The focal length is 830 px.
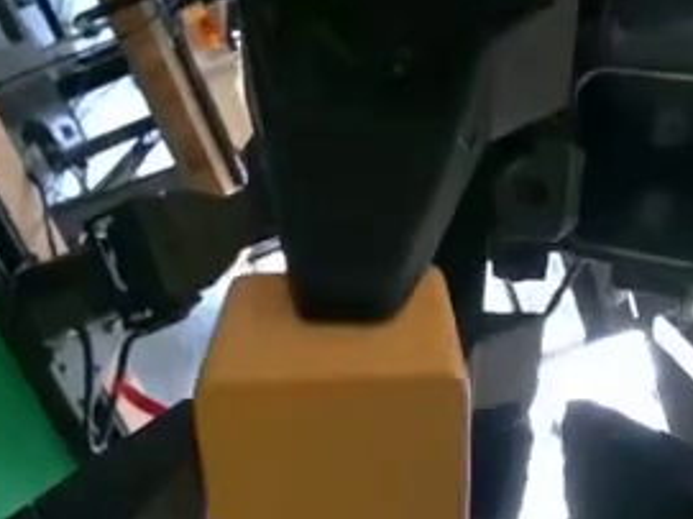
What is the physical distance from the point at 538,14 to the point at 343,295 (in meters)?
0.072

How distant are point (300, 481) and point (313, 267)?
0.088 ft

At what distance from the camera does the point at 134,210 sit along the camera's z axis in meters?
0.557

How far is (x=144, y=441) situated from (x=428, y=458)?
1.26 inches

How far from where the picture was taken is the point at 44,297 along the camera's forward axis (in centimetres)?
56.8

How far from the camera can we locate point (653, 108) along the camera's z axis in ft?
0.682

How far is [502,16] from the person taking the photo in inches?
5.70

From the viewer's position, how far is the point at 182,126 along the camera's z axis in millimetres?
1476

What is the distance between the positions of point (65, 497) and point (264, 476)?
0.085 feet

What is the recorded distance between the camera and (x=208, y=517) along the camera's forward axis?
9.4cm

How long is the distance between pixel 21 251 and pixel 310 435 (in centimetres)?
55.1

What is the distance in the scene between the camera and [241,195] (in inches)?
22.69

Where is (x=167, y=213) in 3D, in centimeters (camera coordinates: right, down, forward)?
(-12.0, -3.1, 55.9)

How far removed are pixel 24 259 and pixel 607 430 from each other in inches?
22.20

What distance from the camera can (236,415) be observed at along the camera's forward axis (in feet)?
0.300

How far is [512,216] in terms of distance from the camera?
0.191 m

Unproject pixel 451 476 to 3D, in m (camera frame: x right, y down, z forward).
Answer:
(0.012, 0.025, 0.096)

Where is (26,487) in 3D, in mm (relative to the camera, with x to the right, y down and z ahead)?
(-204, 145, 518)
